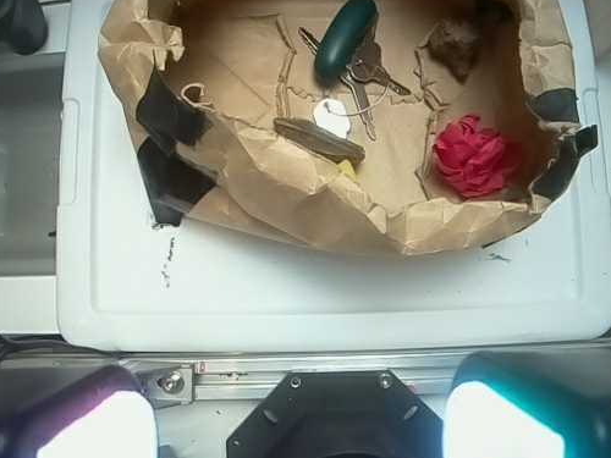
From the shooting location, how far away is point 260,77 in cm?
30.6

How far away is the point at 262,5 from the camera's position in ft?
1.026

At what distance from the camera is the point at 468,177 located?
0.896 feet

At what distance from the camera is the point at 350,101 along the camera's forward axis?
12.00 inches

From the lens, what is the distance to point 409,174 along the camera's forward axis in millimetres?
298

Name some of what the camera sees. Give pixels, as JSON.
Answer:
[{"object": "white lid", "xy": [331, 292]}, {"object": "pickle", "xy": [343, 39]}]

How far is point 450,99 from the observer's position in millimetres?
307

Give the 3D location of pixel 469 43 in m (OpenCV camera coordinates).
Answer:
(0.120, -0.135, 0.295)

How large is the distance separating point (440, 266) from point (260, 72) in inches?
7.84

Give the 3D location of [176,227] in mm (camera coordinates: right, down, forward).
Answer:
(-96, -1, 298)

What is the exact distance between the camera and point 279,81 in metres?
0.306

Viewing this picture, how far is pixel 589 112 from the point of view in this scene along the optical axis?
0.323 m

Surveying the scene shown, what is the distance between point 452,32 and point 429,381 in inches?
10.14

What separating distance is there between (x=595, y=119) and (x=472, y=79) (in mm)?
115
